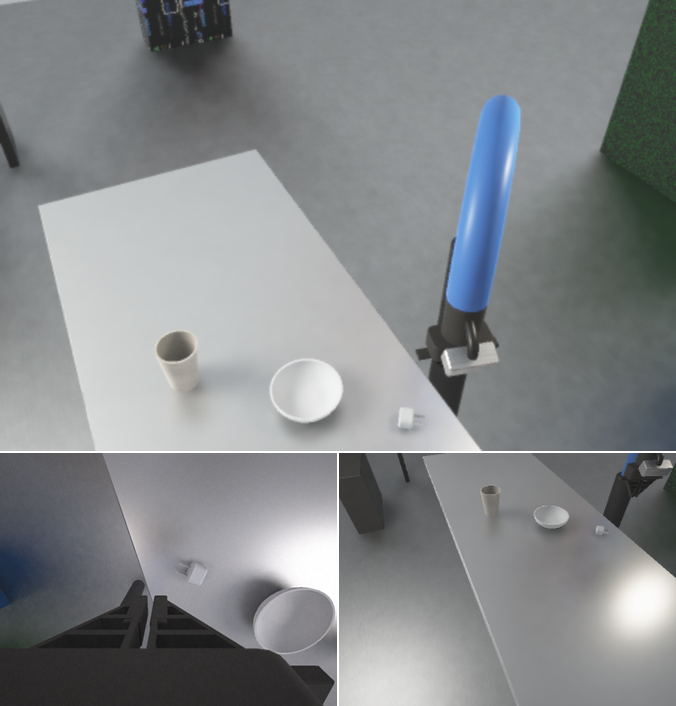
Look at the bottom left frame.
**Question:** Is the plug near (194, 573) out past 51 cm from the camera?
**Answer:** Nope

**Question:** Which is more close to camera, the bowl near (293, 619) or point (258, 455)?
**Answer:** point (258, 455)

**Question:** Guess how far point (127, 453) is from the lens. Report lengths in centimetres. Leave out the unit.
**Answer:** 18.4

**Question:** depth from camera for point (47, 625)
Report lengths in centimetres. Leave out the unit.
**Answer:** 121.6

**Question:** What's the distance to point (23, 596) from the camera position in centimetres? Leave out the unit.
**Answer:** 113.0

